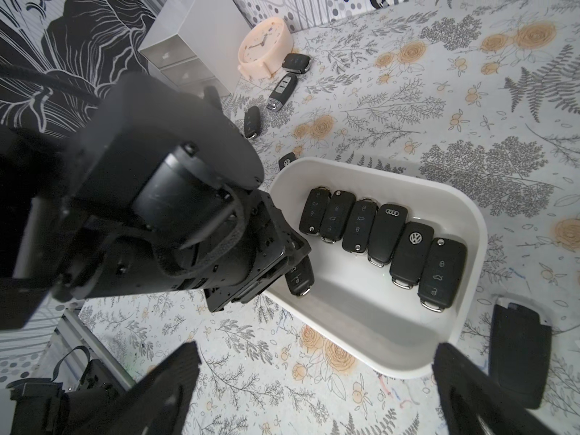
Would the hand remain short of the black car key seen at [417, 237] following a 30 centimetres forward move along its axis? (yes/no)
No
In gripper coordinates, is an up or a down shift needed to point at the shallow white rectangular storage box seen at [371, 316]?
down
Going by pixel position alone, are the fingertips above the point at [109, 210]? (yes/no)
No
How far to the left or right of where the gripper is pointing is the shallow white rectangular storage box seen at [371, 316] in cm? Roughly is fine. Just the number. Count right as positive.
6
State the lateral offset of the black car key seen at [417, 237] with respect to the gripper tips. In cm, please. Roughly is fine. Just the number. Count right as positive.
11
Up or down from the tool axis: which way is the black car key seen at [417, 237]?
down
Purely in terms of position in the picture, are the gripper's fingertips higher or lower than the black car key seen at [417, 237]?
Lower
